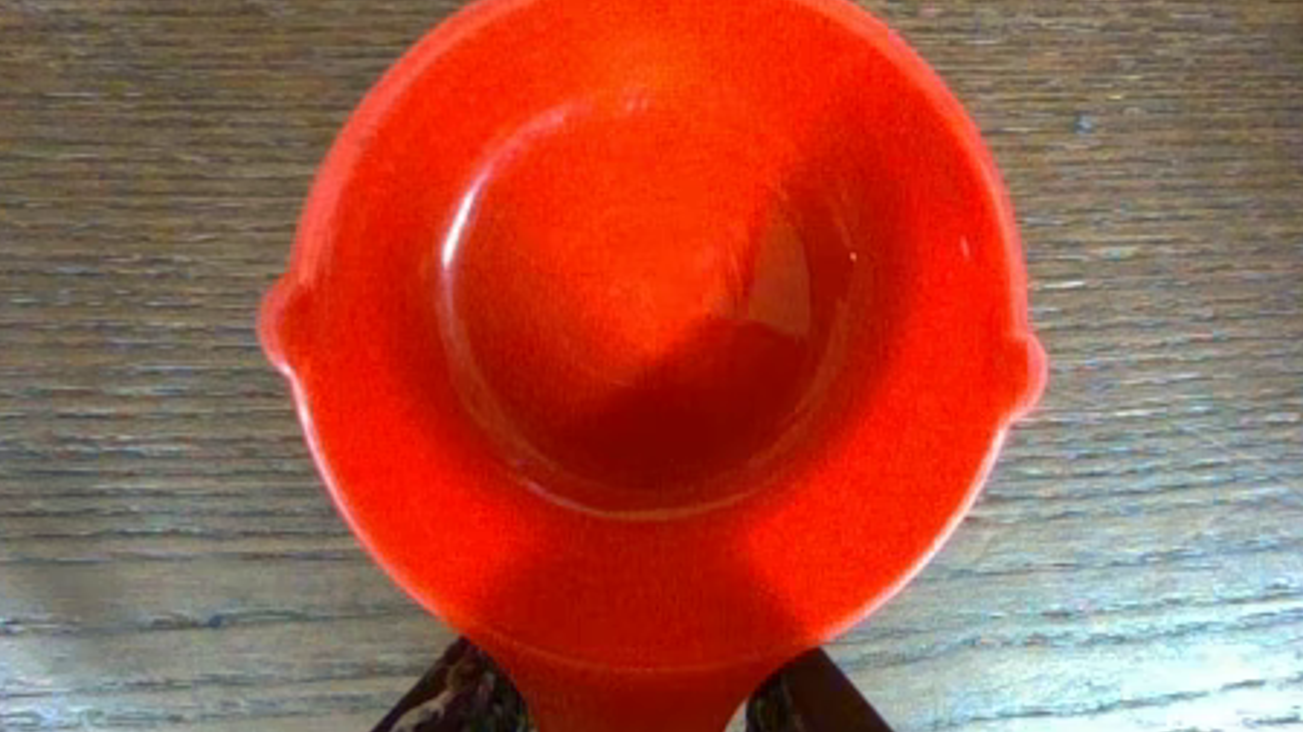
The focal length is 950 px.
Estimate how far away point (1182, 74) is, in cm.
10.5
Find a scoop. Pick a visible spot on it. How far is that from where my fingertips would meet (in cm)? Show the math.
Where the fingertips would meet: pixel (647, 667), depth ≈ 9.5 cm
Scoop: pixel (651, 347), depth ≈ 9.9 cm
Ahead = object depth − fingertip depth = 9.9 − 9.5 = 0.4 cm
Right of the fingertips ≈ 0.0 cm
Down from the fingertips ≈ -3.2 cm
Total distance = √(ahead² + right² + down²) = √(0.4² + 0.0² + (-3.2)²) = 3.2 cm
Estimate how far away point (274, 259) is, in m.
0.102
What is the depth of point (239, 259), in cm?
10.2
